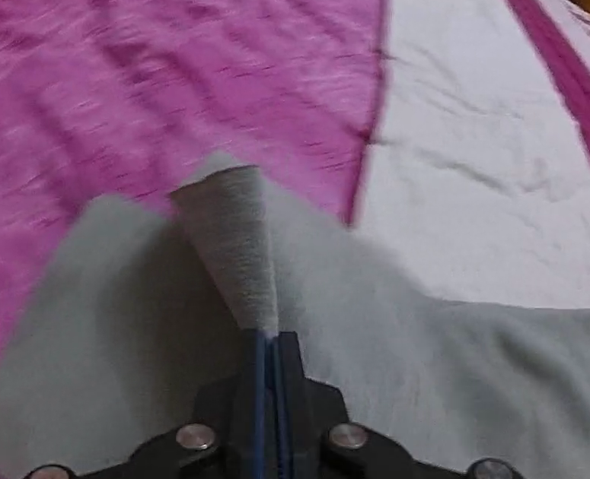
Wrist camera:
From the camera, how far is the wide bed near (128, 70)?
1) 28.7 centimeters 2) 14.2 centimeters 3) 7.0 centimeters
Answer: 1
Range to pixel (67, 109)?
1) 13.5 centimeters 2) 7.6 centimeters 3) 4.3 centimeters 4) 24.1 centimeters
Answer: 4
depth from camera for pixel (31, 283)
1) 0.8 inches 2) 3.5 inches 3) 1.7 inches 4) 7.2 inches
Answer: 4
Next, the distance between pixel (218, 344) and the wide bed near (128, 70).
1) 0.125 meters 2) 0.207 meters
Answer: 2
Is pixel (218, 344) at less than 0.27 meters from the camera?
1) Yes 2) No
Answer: 1
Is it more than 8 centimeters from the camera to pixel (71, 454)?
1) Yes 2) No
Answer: 1
